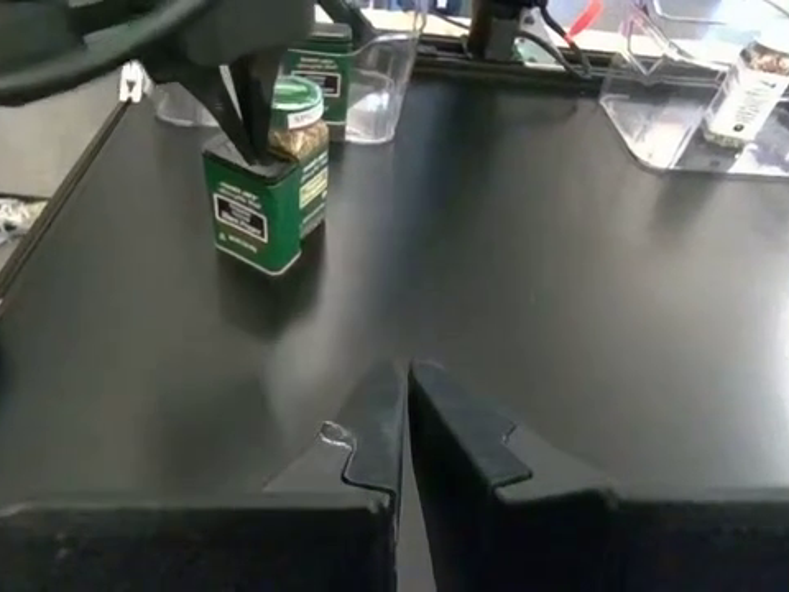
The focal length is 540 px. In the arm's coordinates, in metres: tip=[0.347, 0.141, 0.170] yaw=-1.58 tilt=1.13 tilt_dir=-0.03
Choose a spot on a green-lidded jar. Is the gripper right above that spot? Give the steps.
Green-lidded jar: at (298, 114)
Where the gripper would land: below the picture
Offset right in the picture ≈ -0.049 m
Offset up in the picture ≈ 0.240 m
Picture right, in the arm's axes = (cos(yaw), sin(yaw)) = (cos(-1.58), sin(-1.58)) = (-0.009, -1.000)
Picture up, in the arm's axes = (-sin(yaw), cos(yaw)) = (1.000, -0.009)
Move = offset right × picture right + offset up × picture up = -0.049 × (-0.009, -1.000) + 0.240 × (1.000, -0.009) = (0.240, 0.047) m
Goal = tip + move = (0.347, 0.141) + (0.240, 0.047) = (0.587, 0.188) m
Distance to move = √(0.240² + 0.047²) = 0.245 m
Lined up (within 0.02 m)? 0.245 ≥ 0.02, so no
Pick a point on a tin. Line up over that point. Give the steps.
Tin: at (265, 209)
Where the gripper would land: below the picture
Offset right in the picture ≈ -0.069 m
Offset up in the picture ≈ 0.207 m
Picture right, in the arm's axes = (cos(yaw), sin(yaw)) = (cos(-1.58), sin(-1.58)) = (-0.009, -1.000)
Picture up, in the arm's axes = (-sin(yaw), cos(yaw)) = (1.000, -0.009)
Move = offset right × picture right + offset up × picture up = -0.069 × (-0.009, -1.000) + 0.207 × (1.000, -0.009) = (0.208, 0.067) m
Goal = tip + move = (0.347, 0.141) + (0.208, 0.067) = (0.555, 0.208) m
Distance to move = √(0.208² + 0.067²) = 0.219 m
Lined up to begin with (within 0.02 m)? 0.219 ≥ 0.02, so no
